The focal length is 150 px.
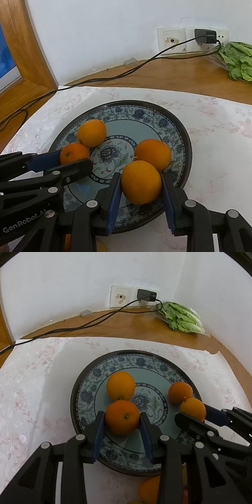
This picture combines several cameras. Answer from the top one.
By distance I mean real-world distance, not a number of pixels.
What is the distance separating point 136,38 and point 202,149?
359 mm

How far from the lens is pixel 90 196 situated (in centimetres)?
13.5

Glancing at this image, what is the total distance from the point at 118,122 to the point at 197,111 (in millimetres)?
116

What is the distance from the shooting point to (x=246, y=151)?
126mm

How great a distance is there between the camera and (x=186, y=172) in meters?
0.115

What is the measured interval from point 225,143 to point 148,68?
274 millimetres

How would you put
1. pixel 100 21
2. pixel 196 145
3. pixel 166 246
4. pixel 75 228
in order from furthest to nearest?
pixel 100 21 > pixel 196 145 > pixel 166 246 > pixel 75 228

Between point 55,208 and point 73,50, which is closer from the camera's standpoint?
point 55,208

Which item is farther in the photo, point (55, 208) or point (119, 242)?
point (119, 242)

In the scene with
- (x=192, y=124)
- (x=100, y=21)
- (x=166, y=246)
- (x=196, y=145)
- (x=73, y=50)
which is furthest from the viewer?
(x=73, y=50)

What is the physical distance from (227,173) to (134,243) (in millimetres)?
116

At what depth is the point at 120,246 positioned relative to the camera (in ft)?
0.316

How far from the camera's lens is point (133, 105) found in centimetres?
20.8

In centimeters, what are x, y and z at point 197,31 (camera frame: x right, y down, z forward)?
(20.1, -29.1, 32.8)

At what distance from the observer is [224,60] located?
0.263 m

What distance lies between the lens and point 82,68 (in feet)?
1.318

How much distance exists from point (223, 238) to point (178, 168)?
83 mm

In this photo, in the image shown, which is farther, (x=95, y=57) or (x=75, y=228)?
(x=95, y=57)

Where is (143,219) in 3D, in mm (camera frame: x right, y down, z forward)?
(12, 74, 97)

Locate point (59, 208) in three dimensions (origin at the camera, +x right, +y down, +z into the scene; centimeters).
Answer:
(-4.4, 5.0, 7.3)

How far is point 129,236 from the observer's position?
102 millimetres

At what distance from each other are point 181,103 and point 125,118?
0.299 feet

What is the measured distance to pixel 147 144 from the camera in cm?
13.1
